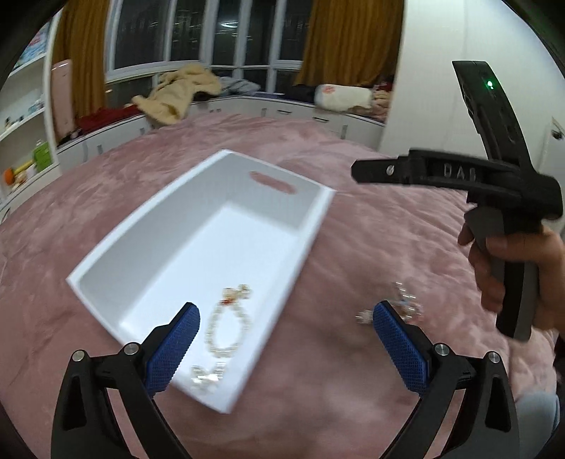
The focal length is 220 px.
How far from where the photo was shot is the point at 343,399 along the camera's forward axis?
0.622 feet

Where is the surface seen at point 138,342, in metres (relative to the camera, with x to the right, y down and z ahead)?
(-0.169, 0.114, 0.190)

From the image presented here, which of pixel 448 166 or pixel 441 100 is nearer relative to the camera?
pixel 448 166

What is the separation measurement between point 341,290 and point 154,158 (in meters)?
0.676

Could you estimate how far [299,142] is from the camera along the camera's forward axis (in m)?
0.660

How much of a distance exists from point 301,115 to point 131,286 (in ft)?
6.177

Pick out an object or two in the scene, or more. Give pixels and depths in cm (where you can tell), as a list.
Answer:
- bead bracelet [228, 330]
- white tray [320, 215]: 25.1 cm

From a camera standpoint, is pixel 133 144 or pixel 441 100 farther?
pixel 441 100

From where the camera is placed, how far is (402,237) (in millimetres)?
396

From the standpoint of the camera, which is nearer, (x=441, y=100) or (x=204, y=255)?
(x=204, y=255)

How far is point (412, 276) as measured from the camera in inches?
12.75

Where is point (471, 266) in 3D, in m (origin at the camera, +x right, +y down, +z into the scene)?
(0.408, 0.050, 0.343)

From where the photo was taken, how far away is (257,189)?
344 mm

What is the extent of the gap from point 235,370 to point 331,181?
0.473 m

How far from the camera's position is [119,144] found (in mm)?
1027

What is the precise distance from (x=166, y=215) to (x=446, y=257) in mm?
504

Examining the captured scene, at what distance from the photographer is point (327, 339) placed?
0.786 ft

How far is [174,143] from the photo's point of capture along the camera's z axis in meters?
0.673
